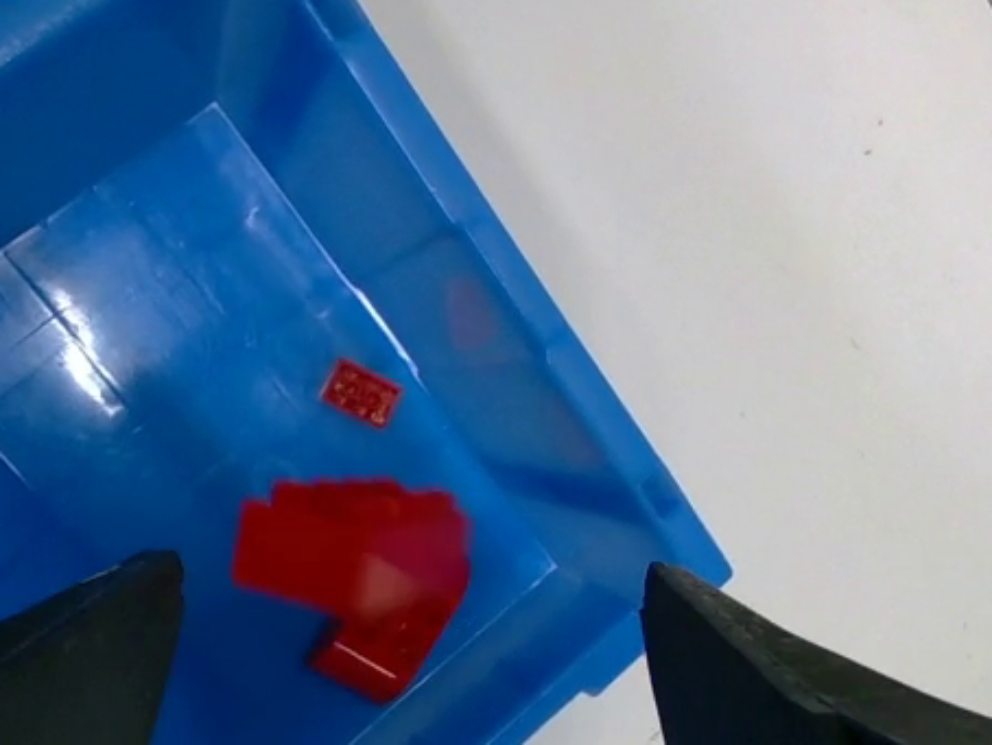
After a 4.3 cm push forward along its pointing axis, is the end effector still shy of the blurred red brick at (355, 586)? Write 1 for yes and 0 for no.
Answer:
1
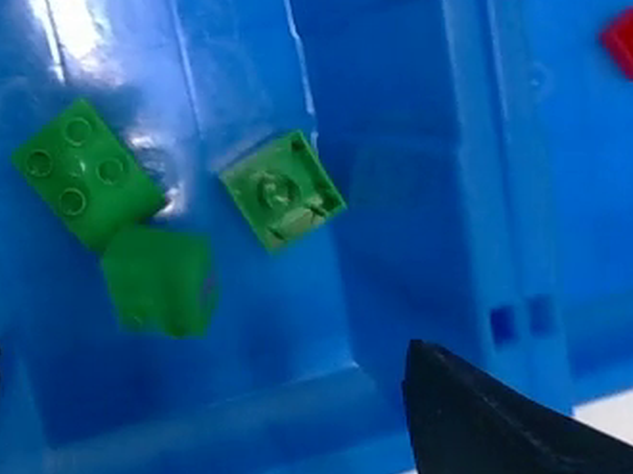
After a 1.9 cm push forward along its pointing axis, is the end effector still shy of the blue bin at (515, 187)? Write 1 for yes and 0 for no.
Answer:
1
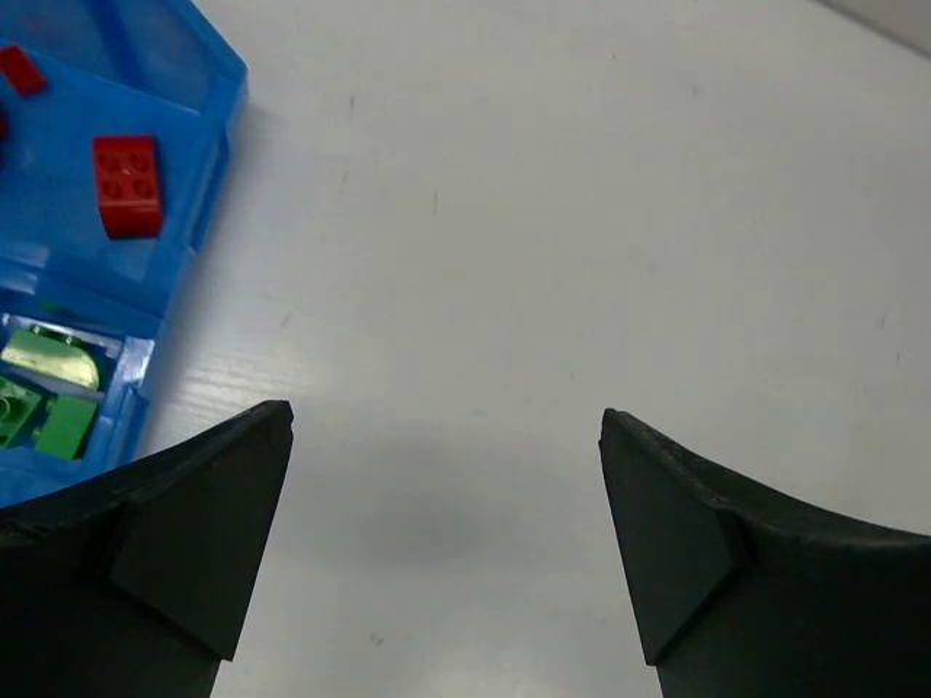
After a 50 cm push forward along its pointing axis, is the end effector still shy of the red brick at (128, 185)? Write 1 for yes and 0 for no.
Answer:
0
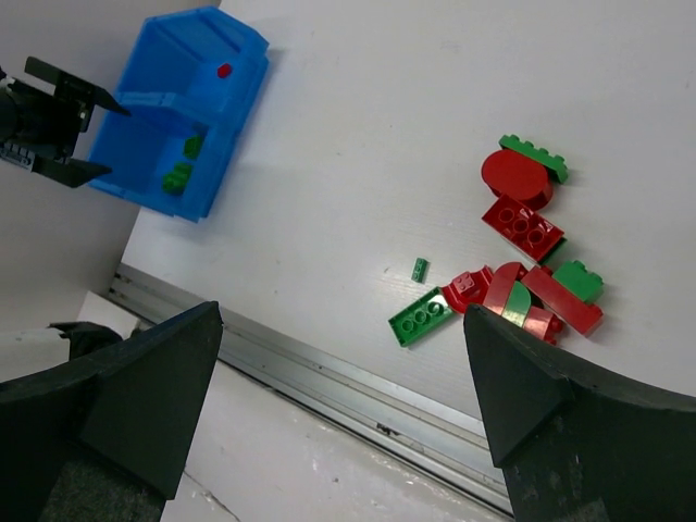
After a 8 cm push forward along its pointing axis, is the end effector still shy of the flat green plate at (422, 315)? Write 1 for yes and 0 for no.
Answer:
1
